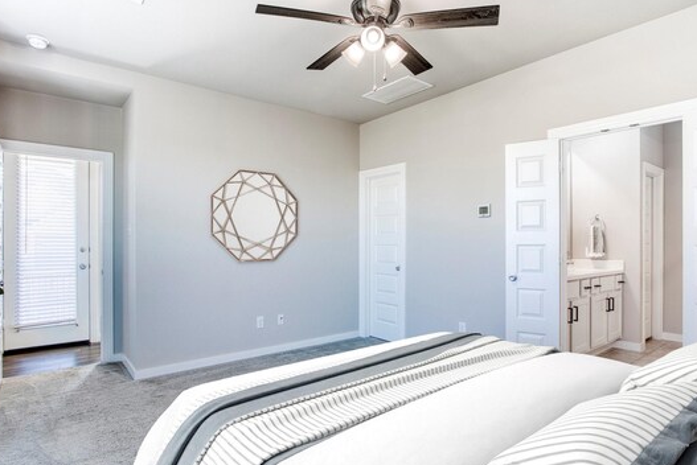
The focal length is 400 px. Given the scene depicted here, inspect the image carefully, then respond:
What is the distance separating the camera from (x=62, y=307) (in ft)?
16.1

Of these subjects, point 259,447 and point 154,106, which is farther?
point 154,106

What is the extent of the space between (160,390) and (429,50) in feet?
11.8

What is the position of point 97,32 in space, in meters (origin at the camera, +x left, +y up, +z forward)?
(1.86, 1.48, 3.11)

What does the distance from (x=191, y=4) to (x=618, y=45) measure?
10.1 ft

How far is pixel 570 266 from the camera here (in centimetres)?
489

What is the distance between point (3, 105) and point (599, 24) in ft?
16.6

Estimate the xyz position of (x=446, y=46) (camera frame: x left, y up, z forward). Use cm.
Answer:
(-79, 148, 321)

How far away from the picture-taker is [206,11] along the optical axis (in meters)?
2.81

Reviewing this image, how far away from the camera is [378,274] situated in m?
5.04

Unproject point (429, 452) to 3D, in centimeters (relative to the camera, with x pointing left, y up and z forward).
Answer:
(-19, -51, 90)

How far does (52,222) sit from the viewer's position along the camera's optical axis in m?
4.86

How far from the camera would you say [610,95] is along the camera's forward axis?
119 inches

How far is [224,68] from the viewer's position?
12.0ft

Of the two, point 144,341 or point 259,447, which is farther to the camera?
point 144,341

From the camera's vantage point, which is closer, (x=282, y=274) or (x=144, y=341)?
(x=144, y=341)

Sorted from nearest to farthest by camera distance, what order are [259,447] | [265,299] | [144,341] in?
[259,447]
[144,341]
[265,299]

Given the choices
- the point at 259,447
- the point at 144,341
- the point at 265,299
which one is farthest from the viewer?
the point at 265,299

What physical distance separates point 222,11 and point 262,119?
1731 mm

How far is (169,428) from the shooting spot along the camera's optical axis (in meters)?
1.44

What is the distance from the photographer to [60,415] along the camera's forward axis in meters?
2.89

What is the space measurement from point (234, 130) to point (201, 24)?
142 cm

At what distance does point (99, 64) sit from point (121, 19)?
90 centimetres
